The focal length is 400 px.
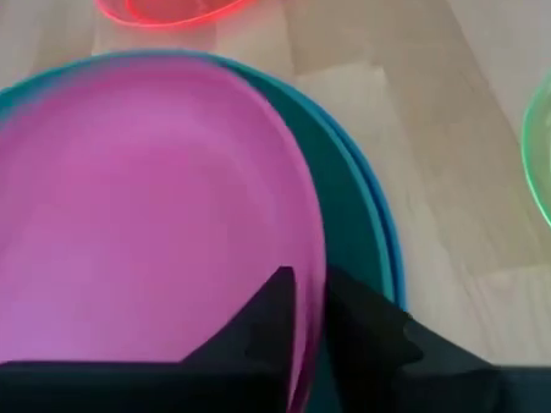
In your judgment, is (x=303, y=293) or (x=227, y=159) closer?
(x=303, y=293)

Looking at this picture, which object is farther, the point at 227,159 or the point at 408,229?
the point at 408,229

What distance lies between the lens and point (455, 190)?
174mm

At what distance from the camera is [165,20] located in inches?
10.85

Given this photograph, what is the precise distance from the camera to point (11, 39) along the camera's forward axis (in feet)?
1.003

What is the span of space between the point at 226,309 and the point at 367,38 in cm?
17.9

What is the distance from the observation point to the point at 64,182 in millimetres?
163

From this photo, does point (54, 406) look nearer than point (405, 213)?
Yes

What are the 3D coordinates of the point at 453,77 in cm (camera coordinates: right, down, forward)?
(9.1, -6.6, 20.4)

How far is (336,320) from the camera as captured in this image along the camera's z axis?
0.087m

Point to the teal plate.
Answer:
(354, 191)

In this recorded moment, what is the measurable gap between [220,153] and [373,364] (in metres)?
0.096

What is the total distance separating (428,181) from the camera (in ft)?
0.587

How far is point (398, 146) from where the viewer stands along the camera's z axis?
19.1 centimetres

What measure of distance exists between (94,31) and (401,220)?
259 millimetres

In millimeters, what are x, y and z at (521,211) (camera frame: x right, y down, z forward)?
(102, 2, 164)

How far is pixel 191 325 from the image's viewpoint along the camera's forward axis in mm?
131

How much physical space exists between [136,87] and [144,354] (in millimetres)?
101
